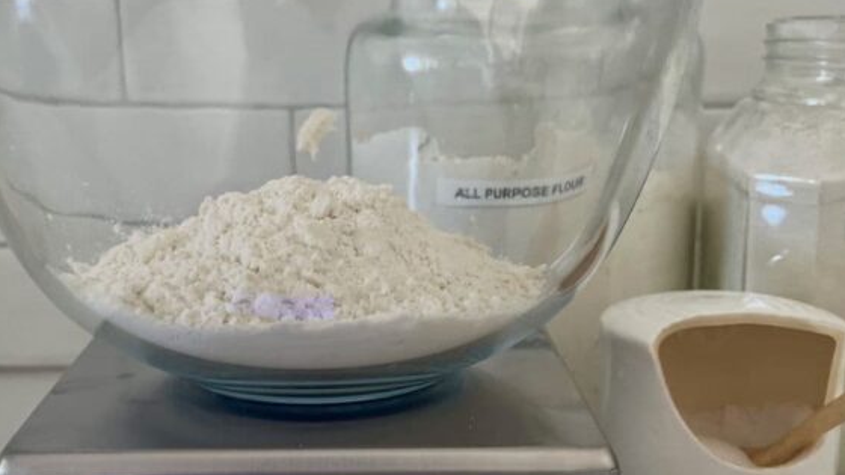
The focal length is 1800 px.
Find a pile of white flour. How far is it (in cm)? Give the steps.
Pixel: (305, 281)
Endpoints: (65, 276), (542, 281)
Size in pixels = √((542 − 65)² + (281 − 276)²) = 477 px
True size ≈ 13.7 cm
Distance = focal length × true size / size in pixels = 1800 × 13.7 / 477 = 51.7 cm
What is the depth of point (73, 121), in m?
0.555
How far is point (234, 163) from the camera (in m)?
0.555
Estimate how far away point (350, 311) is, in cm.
50.4
